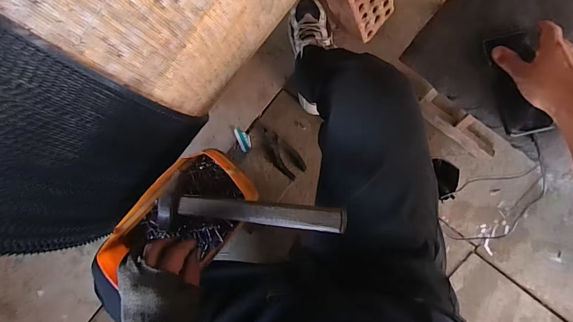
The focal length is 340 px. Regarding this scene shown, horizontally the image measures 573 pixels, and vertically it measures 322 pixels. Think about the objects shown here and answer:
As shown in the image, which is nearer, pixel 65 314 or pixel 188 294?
pixel 188 294

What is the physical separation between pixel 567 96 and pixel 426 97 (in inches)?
15.04

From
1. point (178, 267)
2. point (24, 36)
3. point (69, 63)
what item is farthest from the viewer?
point (178, 267)

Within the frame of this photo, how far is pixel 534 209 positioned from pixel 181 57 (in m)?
0.83

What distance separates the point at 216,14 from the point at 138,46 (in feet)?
0.31

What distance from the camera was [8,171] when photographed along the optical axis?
0.32 m

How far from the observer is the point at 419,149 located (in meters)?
0.41

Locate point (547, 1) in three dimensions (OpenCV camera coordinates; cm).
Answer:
(41.3, -25.2, 54.1)

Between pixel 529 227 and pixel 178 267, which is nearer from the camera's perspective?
pixel 178 267

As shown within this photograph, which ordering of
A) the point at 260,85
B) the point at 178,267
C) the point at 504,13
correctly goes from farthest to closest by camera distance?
1. the point at 260,85
2. the point at 504,13
3. the point at 178,267

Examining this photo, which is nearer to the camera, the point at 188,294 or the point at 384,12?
the point at 188,294

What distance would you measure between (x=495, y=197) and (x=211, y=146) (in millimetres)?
694

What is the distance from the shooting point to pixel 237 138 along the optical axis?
0.88 m

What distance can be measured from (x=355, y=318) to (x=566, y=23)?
0.55 metres

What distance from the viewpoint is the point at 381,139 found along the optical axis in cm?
39.7

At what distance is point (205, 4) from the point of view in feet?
1.18

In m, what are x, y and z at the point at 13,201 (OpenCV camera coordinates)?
(-0.280, 0.041, 0.347)

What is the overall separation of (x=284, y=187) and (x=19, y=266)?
2.597 feet

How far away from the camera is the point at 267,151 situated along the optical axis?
86.5 centimetres

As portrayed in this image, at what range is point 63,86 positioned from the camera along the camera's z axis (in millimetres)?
313

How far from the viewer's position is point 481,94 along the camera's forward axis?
55.5 centimetres

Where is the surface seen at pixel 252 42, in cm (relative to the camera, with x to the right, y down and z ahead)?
(-4.8, -16.8, 47.8)

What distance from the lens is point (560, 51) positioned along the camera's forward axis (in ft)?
1.50
